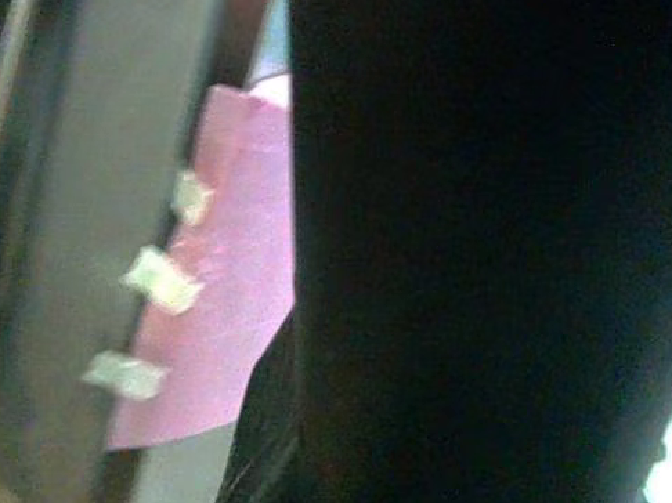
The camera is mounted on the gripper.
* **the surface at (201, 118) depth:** 42.0 cm
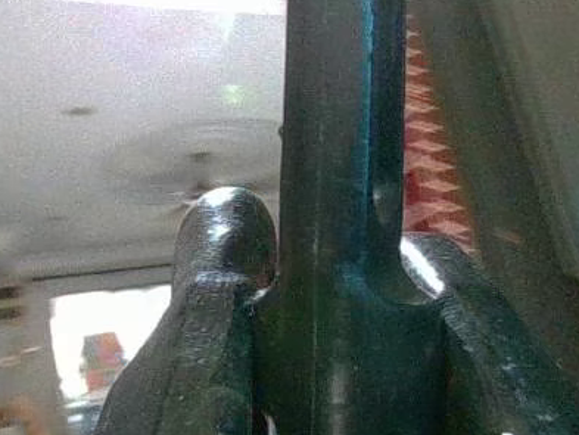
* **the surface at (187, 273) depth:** 7.7 cm
